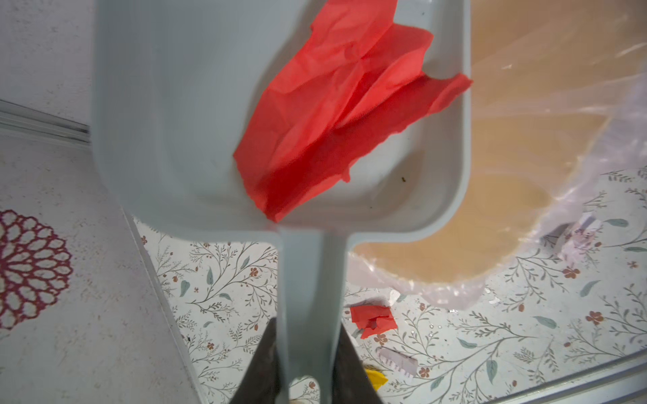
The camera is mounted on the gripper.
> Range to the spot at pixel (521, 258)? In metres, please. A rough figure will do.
About 0.33 metres from the camera.
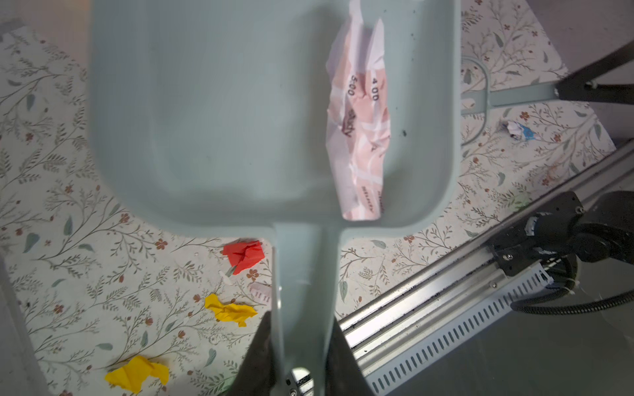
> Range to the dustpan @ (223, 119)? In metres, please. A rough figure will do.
About 0.09 metres from the camera.
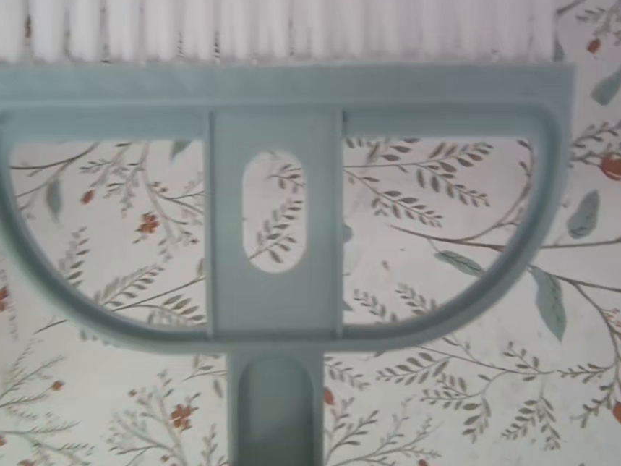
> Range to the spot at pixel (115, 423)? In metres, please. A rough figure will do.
About 0.28 metres from the camera.
